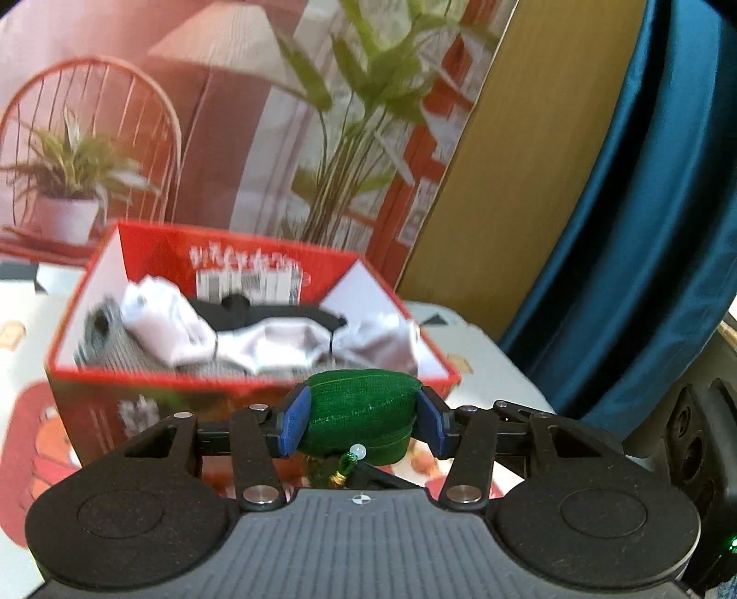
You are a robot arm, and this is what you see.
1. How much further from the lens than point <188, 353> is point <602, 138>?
~339 mm
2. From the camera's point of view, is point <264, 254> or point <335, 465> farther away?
point <264, 254>
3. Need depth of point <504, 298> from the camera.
~770 mm
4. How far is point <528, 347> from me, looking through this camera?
~748 mm
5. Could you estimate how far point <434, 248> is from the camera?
~768 mm
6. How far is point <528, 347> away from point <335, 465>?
~727 mm
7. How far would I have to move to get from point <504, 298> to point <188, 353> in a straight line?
~718 mm
